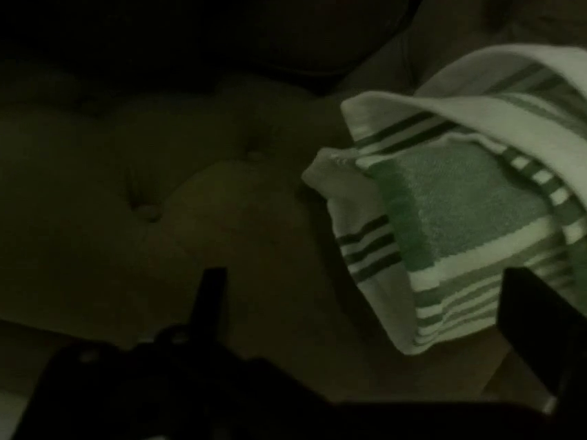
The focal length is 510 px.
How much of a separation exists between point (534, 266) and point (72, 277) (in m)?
0.264

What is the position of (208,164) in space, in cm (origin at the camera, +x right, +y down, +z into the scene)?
(-6.9, -4.5, 41.0)

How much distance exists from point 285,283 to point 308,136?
176mm

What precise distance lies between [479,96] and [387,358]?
0.167m

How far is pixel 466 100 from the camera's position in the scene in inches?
10.16

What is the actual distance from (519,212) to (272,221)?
0.158 meters

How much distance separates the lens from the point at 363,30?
517 millimetres

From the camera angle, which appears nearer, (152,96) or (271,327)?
(271,327)

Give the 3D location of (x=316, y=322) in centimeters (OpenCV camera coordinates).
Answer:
(1.4, 6.4, 31.7)

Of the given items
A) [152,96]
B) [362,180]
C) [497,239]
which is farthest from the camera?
[152,96]

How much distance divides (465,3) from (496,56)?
0.460 feet

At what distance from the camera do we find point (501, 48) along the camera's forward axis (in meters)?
0.260

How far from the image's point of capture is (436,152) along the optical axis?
24.0cm

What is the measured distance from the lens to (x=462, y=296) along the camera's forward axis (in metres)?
0.243

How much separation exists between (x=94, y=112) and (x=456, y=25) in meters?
0.306

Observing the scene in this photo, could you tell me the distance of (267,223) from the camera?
0.340 m

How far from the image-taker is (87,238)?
1.058 ft

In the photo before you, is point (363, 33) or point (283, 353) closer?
point (283, 353)

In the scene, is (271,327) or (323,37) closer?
(271,327)

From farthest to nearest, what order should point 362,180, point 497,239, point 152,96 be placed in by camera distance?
point 152,96 → point 362,180 → point 497,239

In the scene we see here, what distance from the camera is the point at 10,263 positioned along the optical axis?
31.2cm

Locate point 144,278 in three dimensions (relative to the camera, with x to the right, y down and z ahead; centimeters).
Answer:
(-9.4, 3.7, 31.6)

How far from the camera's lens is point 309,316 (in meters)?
0.316
